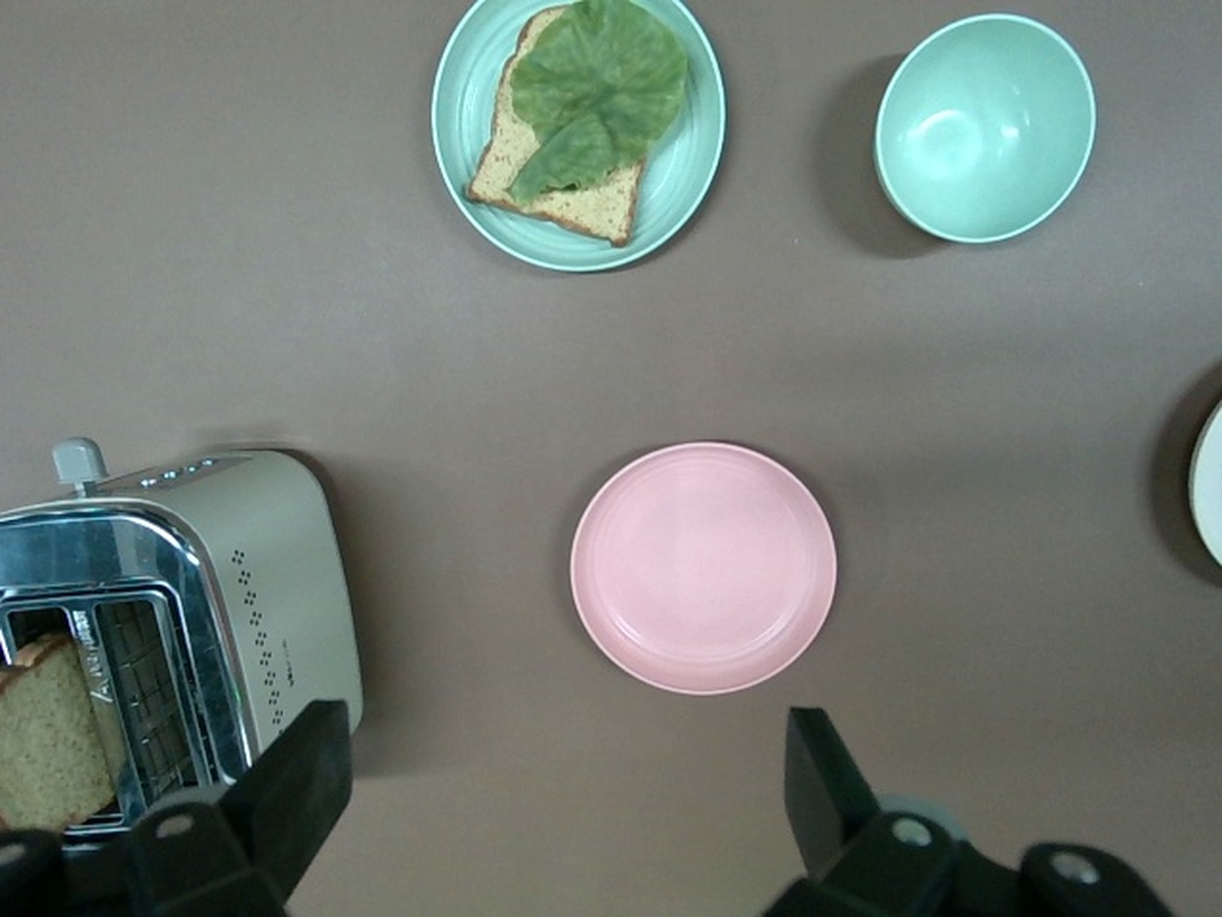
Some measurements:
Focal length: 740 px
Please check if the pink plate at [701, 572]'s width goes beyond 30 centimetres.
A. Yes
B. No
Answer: B
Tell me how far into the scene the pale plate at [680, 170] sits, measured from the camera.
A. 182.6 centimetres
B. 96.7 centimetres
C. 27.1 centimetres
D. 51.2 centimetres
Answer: D
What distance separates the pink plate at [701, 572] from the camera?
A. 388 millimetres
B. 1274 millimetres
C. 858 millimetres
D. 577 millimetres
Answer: D
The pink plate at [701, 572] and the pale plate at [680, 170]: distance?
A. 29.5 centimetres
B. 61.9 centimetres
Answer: A
